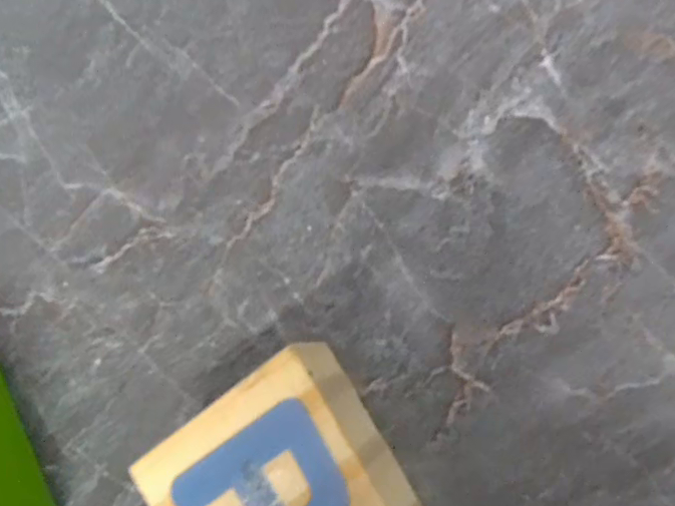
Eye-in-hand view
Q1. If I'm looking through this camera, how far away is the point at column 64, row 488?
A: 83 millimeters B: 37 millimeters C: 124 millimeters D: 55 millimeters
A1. C

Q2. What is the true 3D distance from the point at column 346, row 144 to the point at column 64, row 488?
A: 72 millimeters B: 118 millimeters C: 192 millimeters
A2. A

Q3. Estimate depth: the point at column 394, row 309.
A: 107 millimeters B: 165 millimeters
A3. A

